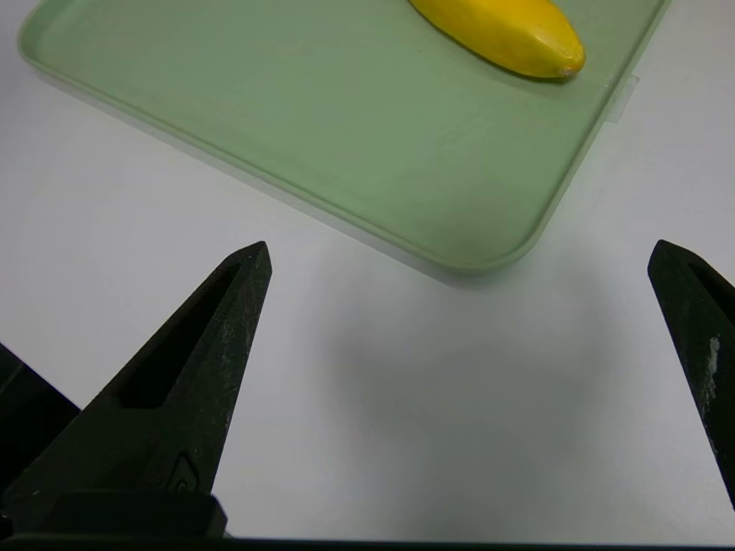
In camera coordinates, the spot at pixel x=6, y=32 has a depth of 38.6 centimeters.
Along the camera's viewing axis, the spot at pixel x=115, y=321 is 27.0 centimeters out.
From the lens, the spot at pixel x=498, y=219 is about 23.0 centimeters away.
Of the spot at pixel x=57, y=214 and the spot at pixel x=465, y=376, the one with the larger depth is the spot at pixel x=57, y=214.
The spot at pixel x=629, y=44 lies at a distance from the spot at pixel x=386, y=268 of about 17.2 centimeters.
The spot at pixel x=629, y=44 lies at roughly 24.4 centimeters from the camera.
